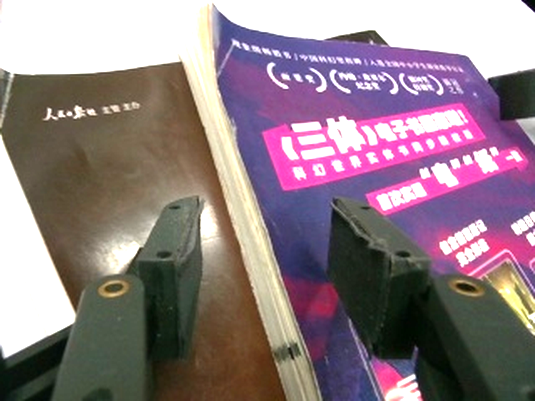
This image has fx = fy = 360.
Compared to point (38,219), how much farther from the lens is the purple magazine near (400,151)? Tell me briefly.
Roughly 7.0 cm farther from the camera.

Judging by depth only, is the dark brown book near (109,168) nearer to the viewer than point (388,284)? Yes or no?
No

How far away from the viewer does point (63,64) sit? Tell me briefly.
It's 13.1 cm away.

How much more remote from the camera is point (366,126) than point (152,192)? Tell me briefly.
Depth difference is 5.0 cm.

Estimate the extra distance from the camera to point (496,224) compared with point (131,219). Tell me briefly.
6.1 cm.

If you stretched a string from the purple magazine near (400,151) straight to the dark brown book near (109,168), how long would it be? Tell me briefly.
Around 12.2 cm, point to point.

